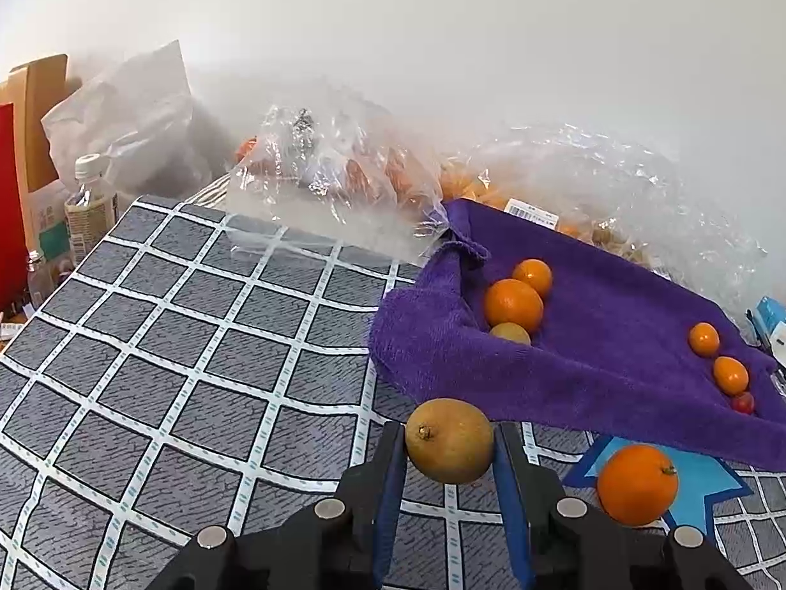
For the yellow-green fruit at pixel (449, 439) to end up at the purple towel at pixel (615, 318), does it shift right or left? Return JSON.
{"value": "right"}
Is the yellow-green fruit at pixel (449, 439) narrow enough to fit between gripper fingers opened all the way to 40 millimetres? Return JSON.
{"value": true}
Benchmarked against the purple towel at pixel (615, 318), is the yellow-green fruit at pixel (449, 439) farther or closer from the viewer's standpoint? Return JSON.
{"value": "closer"}
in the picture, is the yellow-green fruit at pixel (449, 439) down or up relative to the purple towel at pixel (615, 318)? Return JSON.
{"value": "down"}
